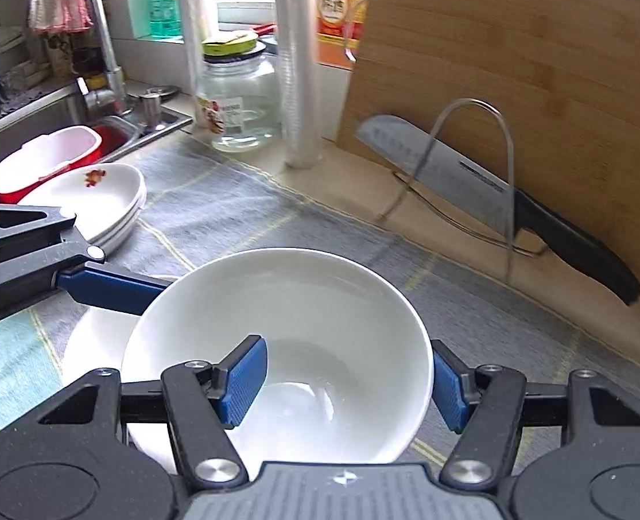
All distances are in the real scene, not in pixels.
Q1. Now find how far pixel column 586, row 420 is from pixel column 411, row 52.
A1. approx. 14.4 in

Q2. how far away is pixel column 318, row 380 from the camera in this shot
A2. approx. 6.4 in

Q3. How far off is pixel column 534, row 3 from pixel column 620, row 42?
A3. approx. 3.1 in

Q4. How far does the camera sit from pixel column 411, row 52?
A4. approx. 13.9 in

